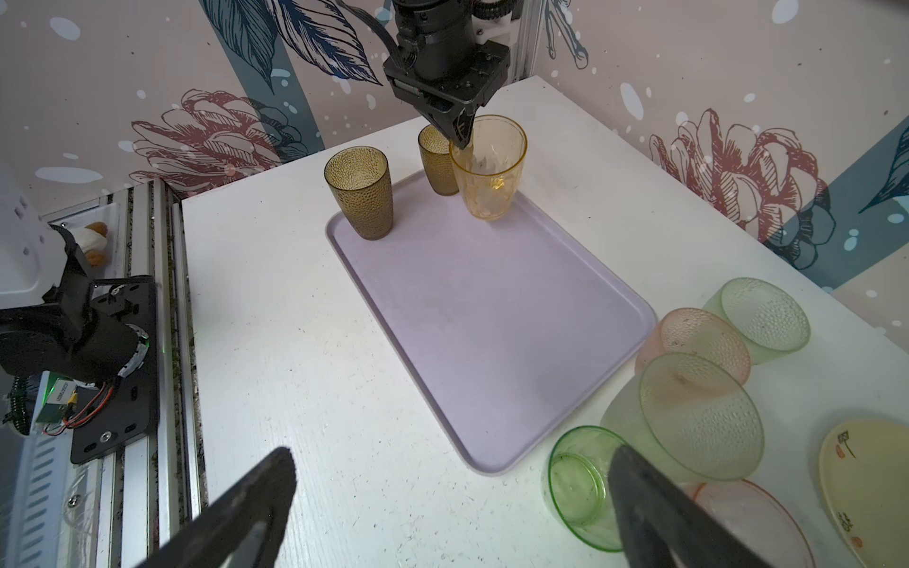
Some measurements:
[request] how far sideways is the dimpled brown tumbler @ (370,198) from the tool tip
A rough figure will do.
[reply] Estimate: 0.09 m left.
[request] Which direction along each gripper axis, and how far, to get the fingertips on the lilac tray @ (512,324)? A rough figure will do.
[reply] The gripper should go 0.07 m right, 0.13 m down and 0.25 m forward.
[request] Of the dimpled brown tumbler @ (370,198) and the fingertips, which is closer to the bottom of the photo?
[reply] The fingertips are nearer the bottom of the photo than the dimpled brown tumbler @ (370,198).
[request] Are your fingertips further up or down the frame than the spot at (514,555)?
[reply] The fingertips are further up in the frame.
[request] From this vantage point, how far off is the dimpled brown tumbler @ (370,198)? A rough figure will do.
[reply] It's roughly 0.38 m from the lens.
